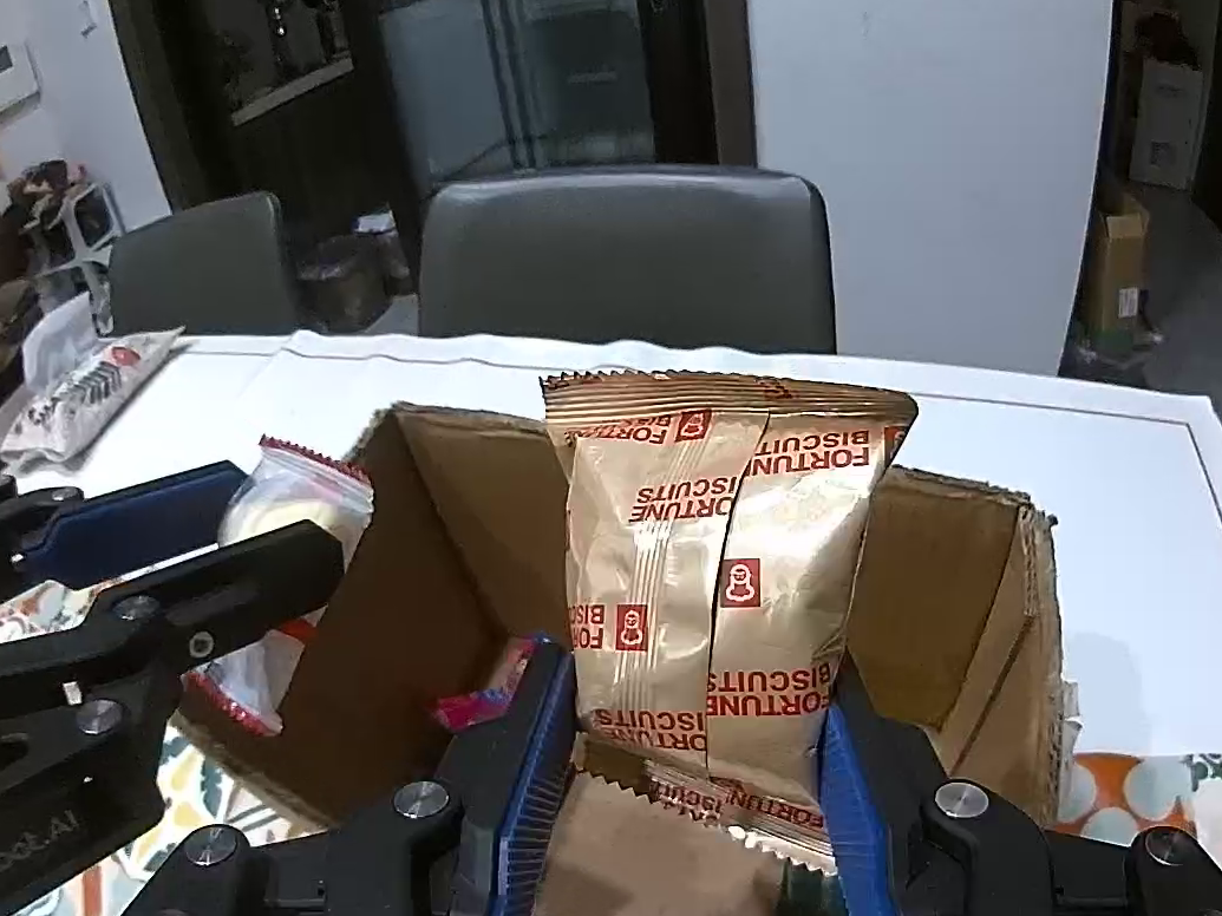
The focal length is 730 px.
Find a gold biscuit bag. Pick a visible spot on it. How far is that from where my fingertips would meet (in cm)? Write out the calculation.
Where the fingertips would meet: at (695, 666), depth ~ 12.9 cm
Gold biscuit bag: at (720, 497), depth ~ 10.6 cm
Forward = object depth - fingertip depth = 10.6 - 12.9 = -2.3 cm
Right of the fingertips ~ 0.4 cm
Down from the fingertips ~ -3.2 cm
Straight-line distance = sqrt(forward**2 + right**2 + down**2) = sqrt((-2.3)**2 + 0.4**2 + (-3.2)**2) = 4.0 cm
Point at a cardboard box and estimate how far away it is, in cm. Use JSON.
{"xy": [1121, 226], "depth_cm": 108.2}
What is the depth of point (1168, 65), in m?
2.26
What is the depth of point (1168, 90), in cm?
233.9
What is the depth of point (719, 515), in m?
0.10
